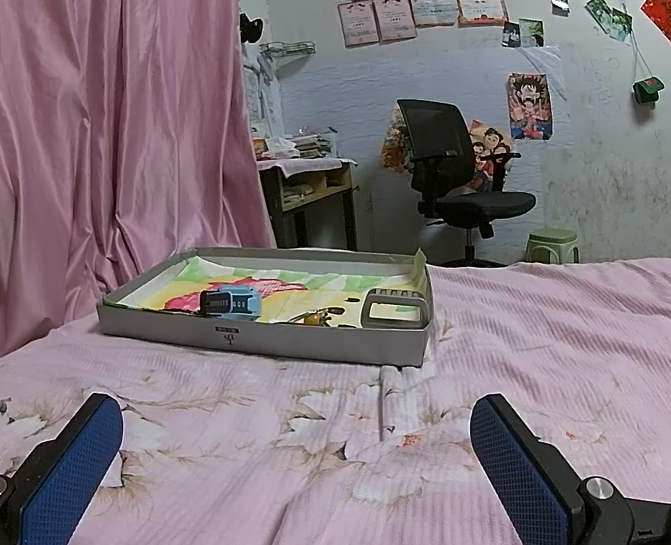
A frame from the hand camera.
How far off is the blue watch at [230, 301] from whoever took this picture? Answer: 39.1 cm
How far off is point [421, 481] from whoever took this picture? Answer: 20.3 cm
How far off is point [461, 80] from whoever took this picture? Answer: 202.8 cm
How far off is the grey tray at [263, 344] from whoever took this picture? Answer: 37.4 cm
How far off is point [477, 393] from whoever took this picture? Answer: 29.4 cm
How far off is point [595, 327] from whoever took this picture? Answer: 38.1 cm
